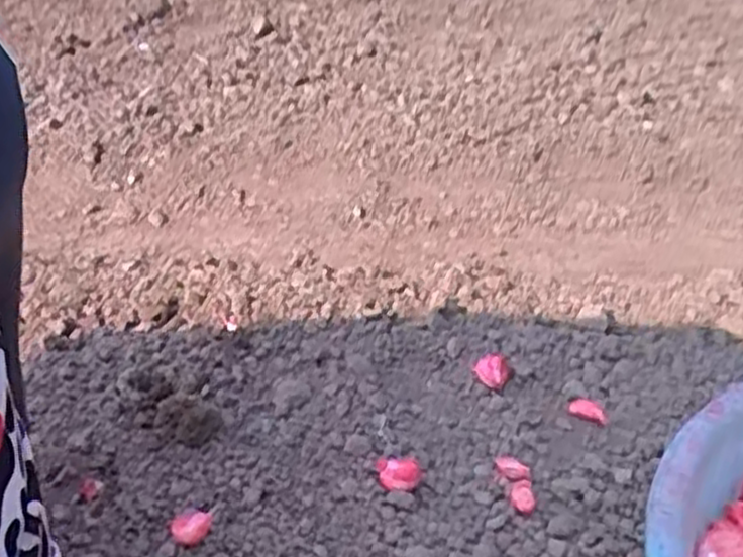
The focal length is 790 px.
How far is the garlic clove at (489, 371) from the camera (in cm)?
67.3
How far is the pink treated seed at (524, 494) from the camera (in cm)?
55.0
